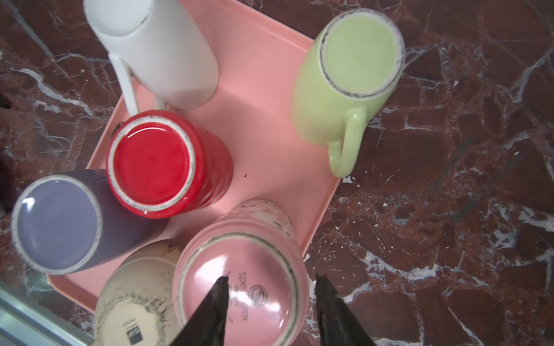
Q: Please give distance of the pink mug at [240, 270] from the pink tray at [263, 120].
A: 16.5 cm
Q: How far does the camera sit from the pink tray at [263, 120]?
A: 23.6 cm
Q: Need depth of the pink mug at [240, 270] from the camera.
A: 11.9 cm
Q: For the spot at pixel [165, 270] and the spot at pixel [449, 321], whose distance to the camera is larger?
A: The spot at pixel [449, 321]
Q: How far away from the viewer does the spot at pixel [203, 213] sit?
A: 23.7 cm
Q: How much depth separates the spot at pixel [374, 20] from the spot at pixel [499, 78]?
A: 9.8 cm
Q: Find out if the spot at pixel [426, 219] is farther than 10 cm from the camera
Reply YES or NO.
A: YES
